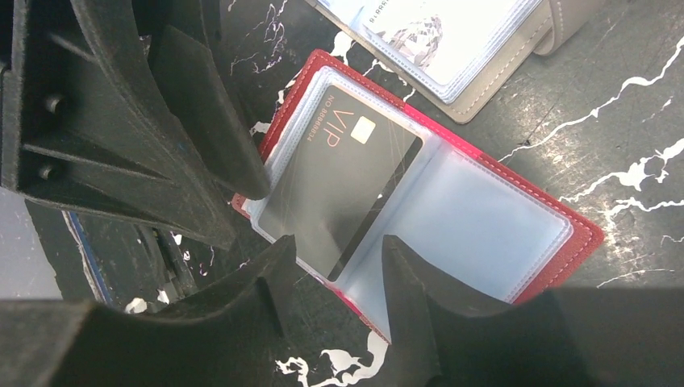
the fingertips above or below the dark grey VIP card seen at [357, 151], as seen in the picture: below
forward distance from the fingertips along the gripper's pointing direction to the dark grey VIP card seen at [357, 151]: 42 mm
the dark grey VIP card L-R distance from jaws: 16 mm to the right
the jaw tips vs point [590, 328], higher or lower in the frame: higher
